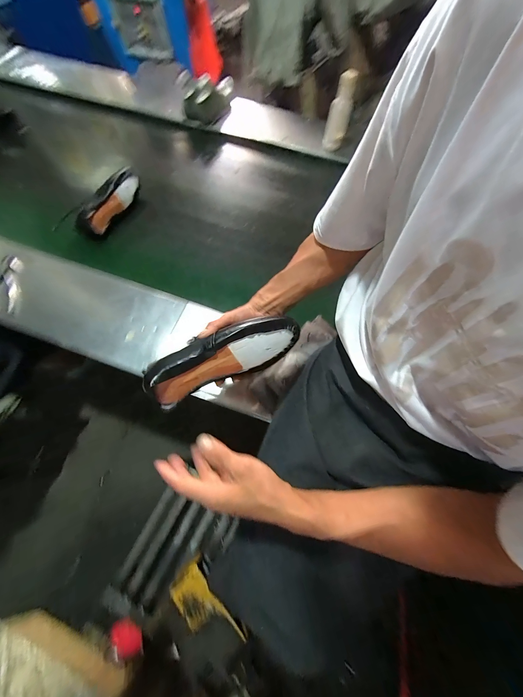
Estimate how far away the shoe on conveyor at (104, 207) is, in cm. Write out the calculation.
Opposite edges: (135, 174), (82, 233)
Real size ≈ 25.3 cm
Apparent size = √((135 - 82)² + (233 - 174)²) = 79 px
Focal length ≈ 250 px
Depth = focal length × real size / apparent size = 250 × 25.3 / 79 = 80.1 cm
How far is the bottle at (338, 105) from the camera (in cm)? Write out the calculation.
Opposite edges: (351, 68), (330, 151)
Real size ≈ 30.2 cm
Apparent size = √((351 - 330)² + (151 - 68)²) = 86 px
Depth = focal length × real size / apparent size = 250 × 30.2 / 86 = 87.8 cm
